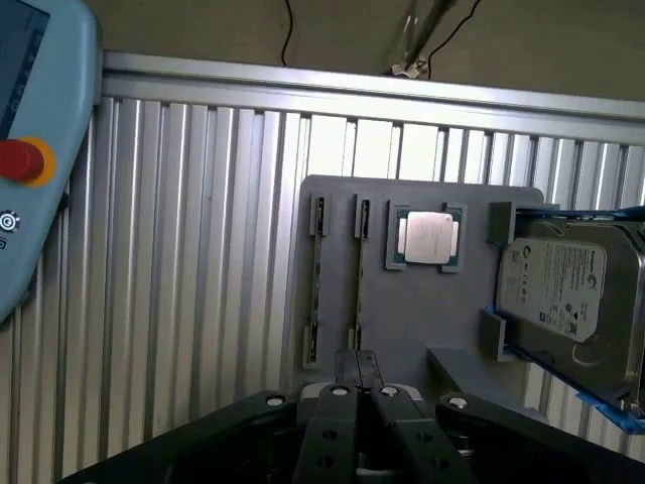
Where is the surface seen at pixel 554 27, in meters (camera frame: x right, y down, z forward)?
(0.685, -0.643, 1.151)

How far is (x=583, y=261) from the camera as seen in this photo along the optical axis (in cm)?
23.5

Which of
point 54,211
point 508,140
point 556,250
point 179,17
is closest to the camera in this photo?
point 556,250

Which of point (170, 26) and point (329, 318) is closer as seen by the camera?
point (329, 318)

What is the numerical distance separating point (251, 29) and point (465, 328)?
3.617ft

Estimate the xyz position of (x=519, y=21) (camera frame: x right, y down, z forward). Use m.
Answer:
(0.579, -0.658, 1.147)

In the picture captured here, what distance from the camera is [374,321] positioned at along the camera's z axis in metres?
0.343

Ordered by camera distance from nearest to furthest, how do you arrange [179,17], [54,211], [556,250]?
1. [556,250]
2. [54,211]
3. [179,17]

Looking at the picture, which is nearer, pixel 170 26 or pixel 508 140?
pixel 508 140

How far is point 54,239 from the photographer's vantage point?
34.0 cm

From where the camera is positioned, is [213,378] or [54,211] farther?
[213,378]

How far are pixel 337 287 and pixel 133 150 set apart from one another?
209mm

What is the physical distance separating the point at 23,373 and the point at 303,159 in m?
0.312

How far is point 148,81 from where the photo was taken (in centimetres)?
33.2

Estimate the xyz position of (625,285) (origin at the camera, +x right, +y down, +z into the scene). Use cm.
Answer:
(15.8, 2.0, 20.4)

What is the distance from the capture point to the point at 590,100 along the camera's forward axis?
338 millimetres

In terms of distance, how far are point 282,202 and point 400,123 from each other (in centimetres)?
12.2

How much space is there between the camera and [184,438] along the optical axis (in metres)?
0.085

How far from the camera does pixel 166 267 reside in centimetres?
34.2

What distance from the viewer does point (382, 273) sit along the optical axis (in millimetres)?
340

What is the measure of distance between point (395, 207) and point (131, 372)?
271mm

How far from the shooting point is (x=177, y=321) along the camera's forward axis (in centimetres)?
34.6

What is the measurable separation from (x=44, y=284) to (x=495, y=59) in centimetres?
124.2
